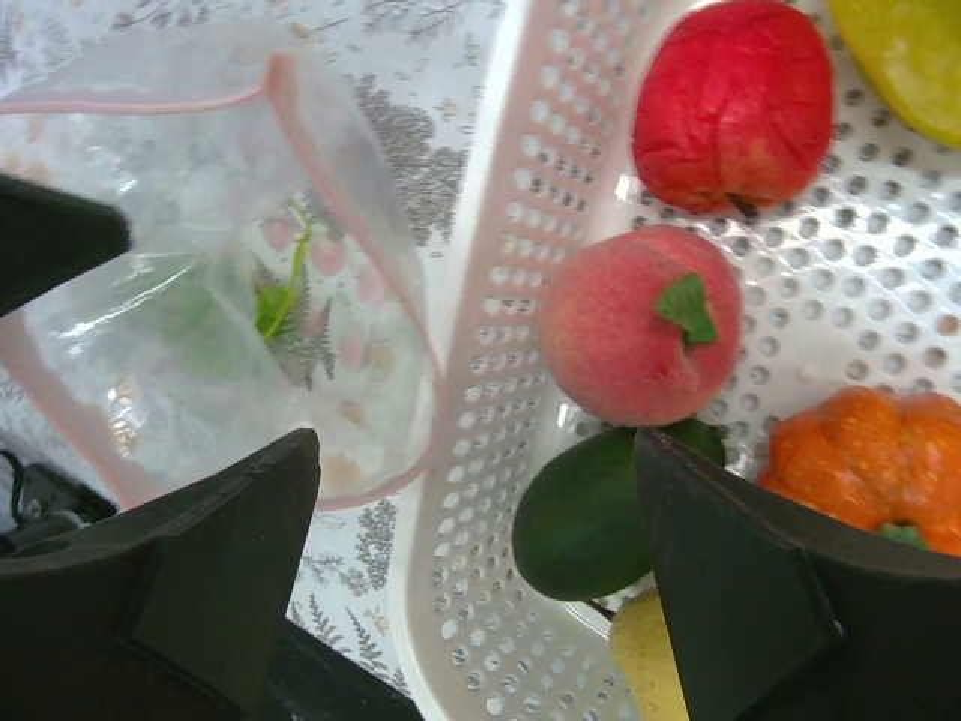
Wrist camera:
### do i go right to grab the orange pumpkin-like fruit near 868,457? Write 1 for yes and 0 for no.
1

### If we only count the gripper's forward direction, how far is the red fruit near 736,104 from the fingertips, in cm? Just the number.
9.1

### how far in front of the tool tip is the orange pumpkin-like fruit near 868,457, along the approach
In cm, please. Just the number.
1.3

### How far apart are the jaw tips and the yellow fruit near 641,652, in cm? Just the number.
12.4

### side-to-side offset of the red fruit near 736,104 from fingertips
In cm, please. Just the number. Count right as positive.
+7.7

